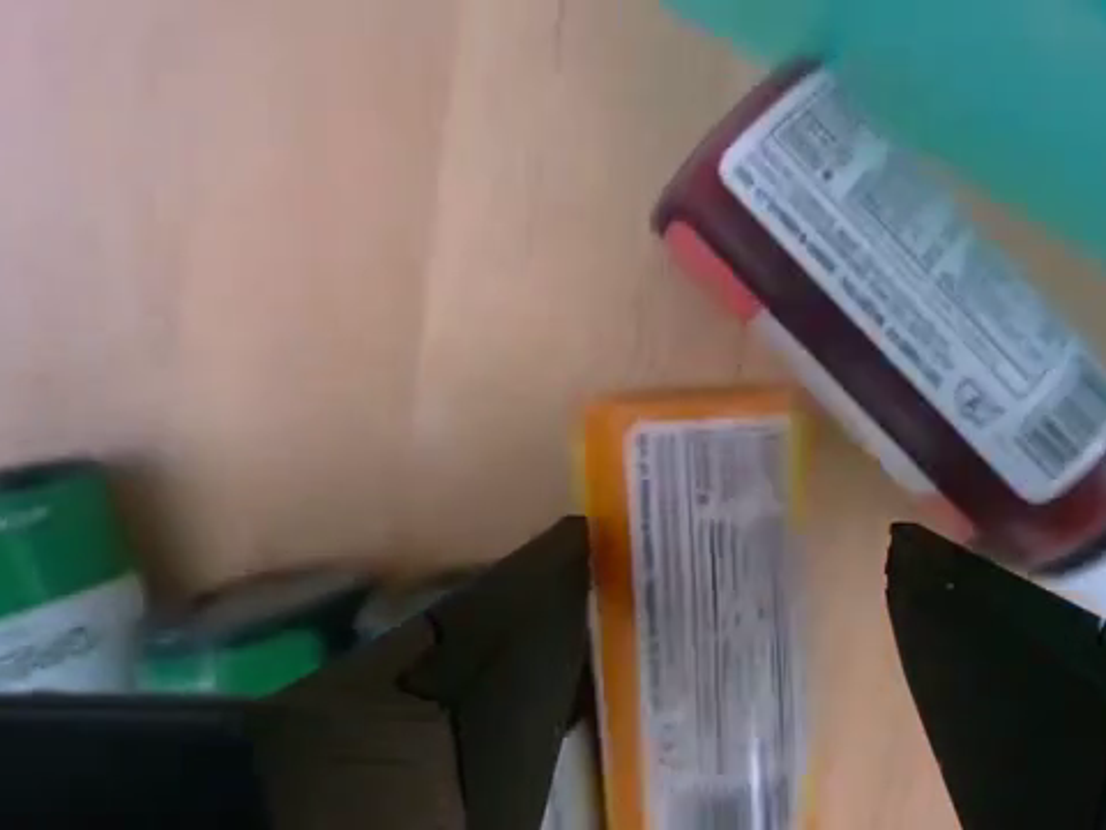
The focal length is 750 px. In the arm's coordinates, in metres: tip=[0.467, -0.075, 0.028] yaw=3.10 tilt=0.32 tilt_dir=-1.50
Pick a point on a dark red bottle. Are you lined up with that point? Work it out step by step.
Dark red bottle: at (911, 323)
Where the gripper would land: (734, 552)
Gap right in the picture ≈ 0.023 m
Gap up in the picture ≈ 0.033 m
Picture right, in the arm's axes = (cos(yaw), sin(yaw)) = (cos(3.10), sin(3.10)) = (-0.999, 0.042)
Picture up, in the arm's axes = (-sin(yaw), cos(yaw)) = (-0.042, -0.999)
Move = gap right × picture right + gap up × picture up = 0.023 × (-0.999, 0.042) + 0.033 × (-0.042, -0.999) = (-0.024, -0.032) m
Goal = tip + move = (0.467, -0.075) + (-0.024, -0.032) = (0.443, -0.107) m
Distance to move = √((-0.024)² + (-0.032)²) = 0.040 m
Lined up (within 0.02 m)? 0.040 ≥ 0.02, so no
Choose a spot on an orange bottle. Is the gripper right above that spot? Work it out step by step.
Orange bottle: at (692, 602)
Where the gripper would land: (734, 552)
Gap right in the picture ≈ -0.007 m
Gap up in the picture ≈ -0.005 m
Picture right, in the arm's axes = (cos(yaw), sin(yaw)) = (cos(3.10), sin(3.10)) = (-0.999, 0.042)
Picture up, in the arm's axes = (-sin(yaw), cos(yaw)) = (-0.042, -0.999)
Move = gap right × picture right + gap up × picture up = -0.007 × (-0.999, 0.042) + (-0.005) × (-0.042, -0.999) = (0.007, 0.005) m
Goal = tip + move = (0.467, -0.075) + (0.007, 0.005) = (0.474, -0.070) m
Distance to move = √(0.007² + 0.005²) = 0.009 m
Lined up (within 0.02 m)? 0.009 < 0.02, so yes
